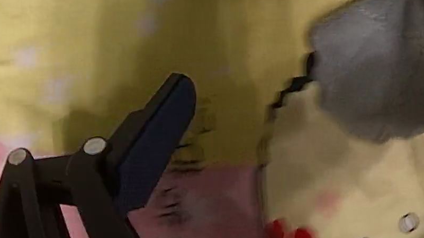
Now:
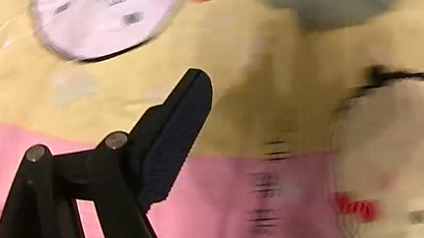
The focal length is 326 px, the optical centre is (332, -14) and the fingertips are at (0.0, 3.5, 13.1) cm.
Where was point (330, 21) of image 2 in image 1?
out of view
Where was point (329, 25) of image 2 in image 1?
out of view
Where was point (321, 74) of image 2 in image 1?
[250, 54]
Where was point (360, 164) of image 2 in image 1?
[297, 178]
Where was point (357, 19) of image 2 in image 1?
out of view
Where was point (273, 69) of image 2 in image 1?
[183, 38]
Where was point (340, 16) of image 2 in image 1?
out of view
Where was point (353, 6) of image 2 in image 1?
out of view
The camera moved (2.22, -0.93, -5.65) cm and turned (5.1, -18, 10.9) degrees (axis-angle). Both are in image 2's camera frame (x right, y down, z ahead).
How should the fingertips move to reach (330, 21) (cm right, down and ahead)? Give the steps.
Same point in image 1: out of view, so can't triangulate
Depth: about 20.9 cm
Right of the camera = (x - centre x) * depth / focal length = (330 - 332) * 20.9 / 326 = -0.1 cm
Down from the camera = (y - centre y) * depth / focal length = (21 - (-14)) * 20.9 / 326 = 2.2 cm
Offset = (right, down, depth) - fingertips = (-0.1, 2.2, 20.9) - (0.0, 3.5, 13.1) = (-0.1, -1.3, 7.8) cm
If I closed now, would that point be between the fingertips? no
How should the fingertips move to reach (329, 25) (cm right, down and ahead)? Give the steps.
Same point in image 1: out of view, so can't triangulate
Depth: about 21.4 cm
Right of the camera = (x - centre x) * depth / focal length = (329 - 332) * 21.4 / 326 = -0.2 cm
Down from the camera = (y - centre y) * depth / focal length = (25 - (-14)) * 21.4 / 326 = 2.6 cm
Offset = (right, down, depth) - fingertips = (-0.2, 2.6, 21.4) - (0.0, 3.5, 13.1) = (-0.2, -0.9, 8.3) cm
If I closed now, would that point be between the fingertips? no
